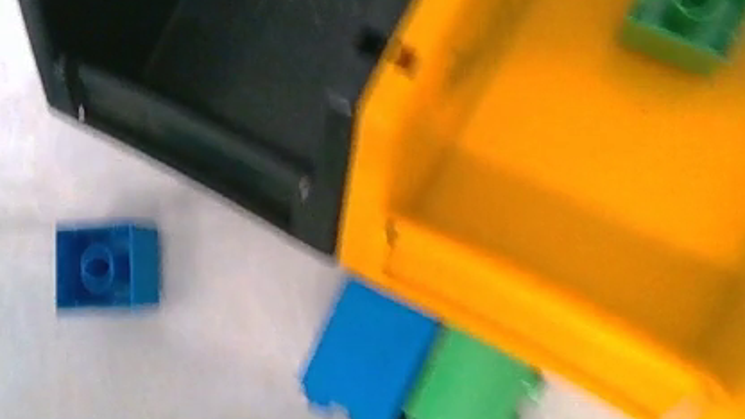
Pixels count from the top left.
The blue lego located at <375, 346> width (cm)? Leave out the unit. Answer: 3.2
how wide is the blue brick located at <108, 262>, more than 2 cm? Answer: Yes
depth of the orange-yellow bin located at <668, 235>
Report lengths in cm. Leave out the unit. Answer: 22.2
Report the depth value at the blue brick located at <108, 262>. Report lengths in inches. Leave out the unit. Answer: 10.1
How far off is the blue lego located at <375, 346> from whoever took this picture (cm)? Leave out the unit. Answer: 21.4
